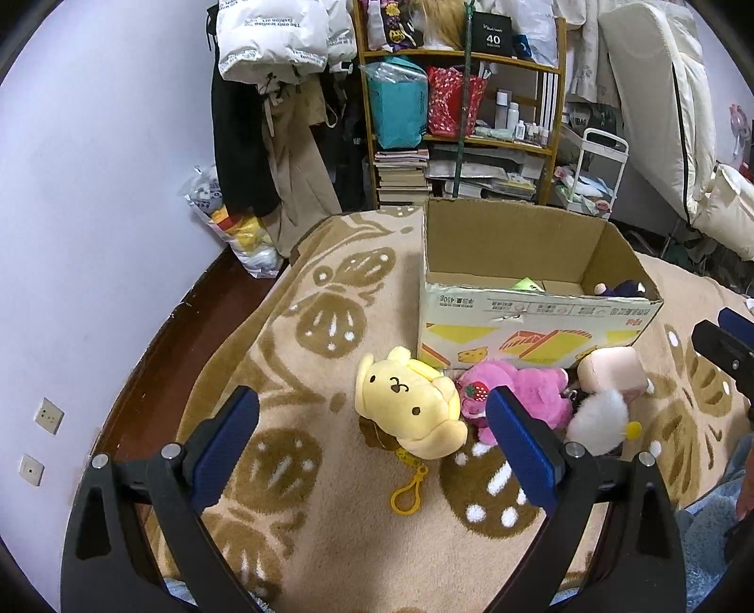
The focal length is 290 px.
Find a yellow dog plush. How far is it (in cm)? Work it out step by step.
Location: (410, 401)
Endpoints: (387, 435), (437, 370)
Span in the image = sqrt((437 - 387)**2 + (435 - 370)**2) = 82 px
Real span ~ 6.5 cm
Distance = focal length * real span / span in the image = 290 * 6.5 / 82 = 23.0 cm
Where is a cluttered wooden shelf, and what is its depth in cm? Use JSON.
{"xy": [462, 118], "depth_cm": 74.5}
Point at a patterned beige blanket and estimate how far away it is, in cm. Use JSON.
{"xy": [307, 519], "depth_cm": 19.6}
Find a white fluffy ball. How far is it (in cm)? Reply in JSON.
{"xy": [599, 420], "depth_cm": 16.5}
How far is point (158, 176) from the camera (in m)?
0.69
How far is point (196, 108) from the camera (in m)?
0.72
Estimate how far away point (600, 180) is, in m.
0.81
